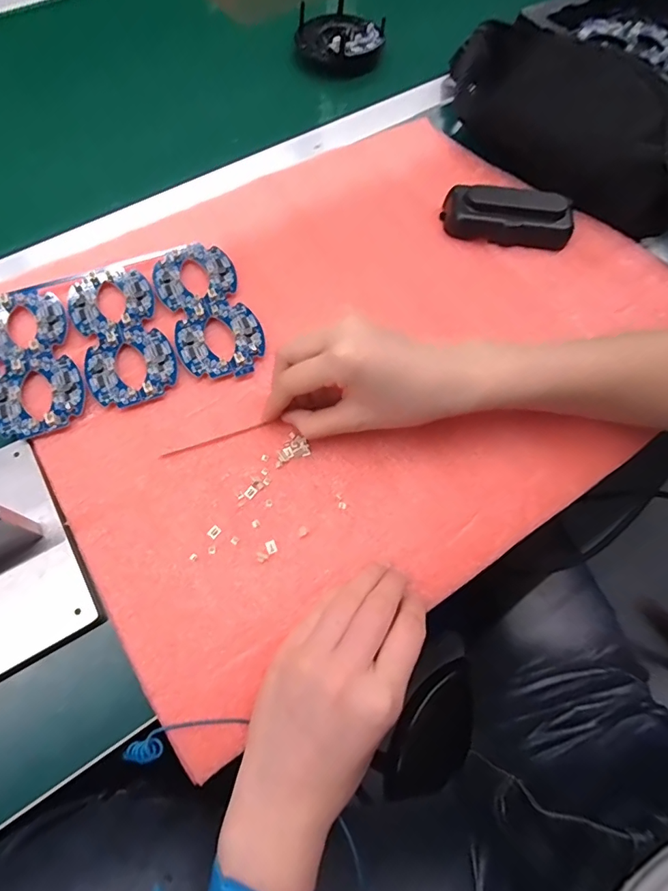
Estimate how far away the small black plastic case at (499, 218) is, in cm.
39.0
